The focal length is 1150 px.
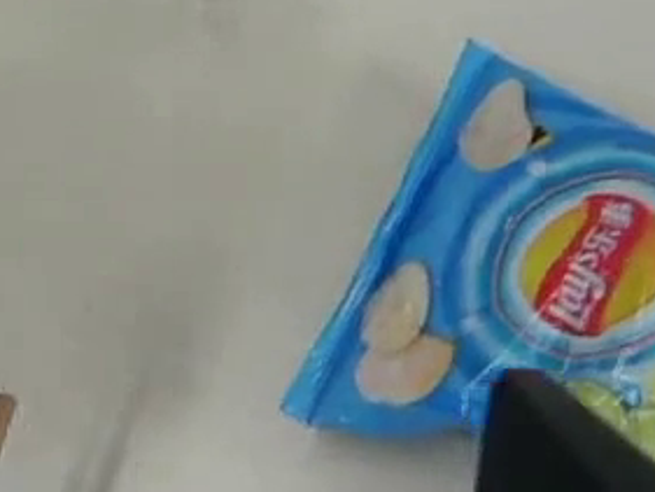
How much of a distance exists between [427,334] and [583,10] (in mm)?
138

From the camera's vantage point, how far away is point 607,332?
311mm

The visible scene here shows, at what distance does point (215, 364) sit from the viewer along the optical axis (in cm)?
36.8

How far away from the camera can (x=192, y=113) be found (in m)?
0.402

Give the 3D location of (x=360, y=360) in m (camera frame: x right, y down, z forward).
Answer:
(0.009, 0.033, 0.337)

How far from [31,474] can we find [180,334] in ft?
0.209

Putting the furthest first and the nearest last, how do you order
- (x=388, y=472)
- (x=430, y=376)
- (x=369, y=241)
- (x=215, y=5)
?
(x=215, y=5) > (x=369, y=241) > (x=388, y=472) > (x=430, y=376)

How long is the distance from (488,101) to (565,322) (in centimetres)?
8.3

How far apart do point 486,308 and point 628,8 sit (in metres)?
0.134

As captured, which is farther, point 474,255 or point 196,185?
point 196,185

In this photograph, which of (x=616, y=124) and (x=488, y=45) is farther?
(x=488, y=45)

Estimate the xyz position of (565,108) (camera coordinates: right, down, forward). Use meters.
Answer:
(0.071, -0.041, 0.351)

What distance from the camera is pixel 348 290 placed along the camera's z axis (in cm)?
34.9

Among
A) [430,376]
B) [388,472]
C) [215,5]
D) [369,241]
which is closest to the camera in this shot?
[430,376]

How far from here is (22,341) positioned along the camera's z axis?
378 mm

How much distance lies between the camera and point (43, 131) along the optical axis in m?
0.407

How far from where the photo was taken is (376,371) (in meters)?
0.332

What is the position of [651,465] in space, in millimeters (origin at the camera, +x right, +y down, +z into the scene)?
(27, 18, 102)

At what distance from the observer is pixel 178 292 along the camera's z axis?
0.378 m

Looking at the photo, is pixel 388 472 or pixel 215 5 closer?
pixel 388 472

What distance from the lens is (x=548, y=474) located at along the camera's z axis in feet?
0.341

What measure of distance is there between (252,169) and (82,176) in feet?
0.201
